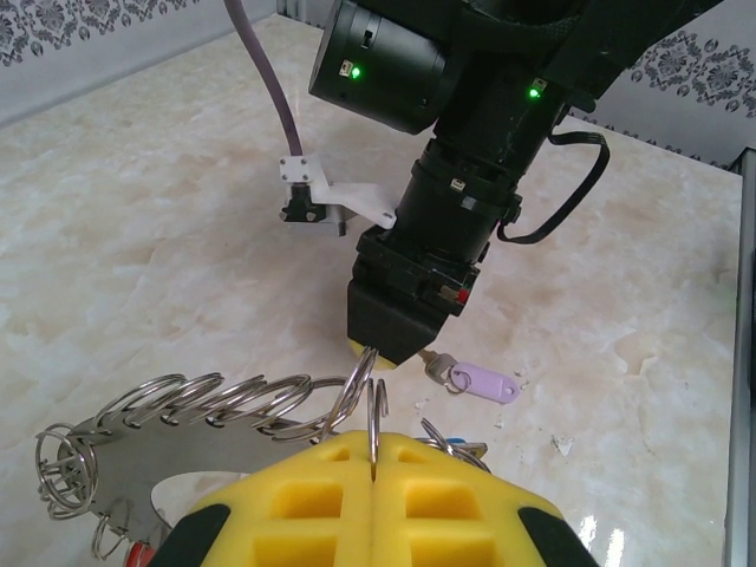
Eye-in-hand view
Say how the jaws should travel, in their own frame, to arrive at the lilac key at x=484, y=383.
Right by 8.0 cm / down by 13.5 cm / forward by 19.9 cm

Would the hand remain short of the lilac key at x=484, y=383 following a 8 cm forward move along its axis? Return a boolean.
True

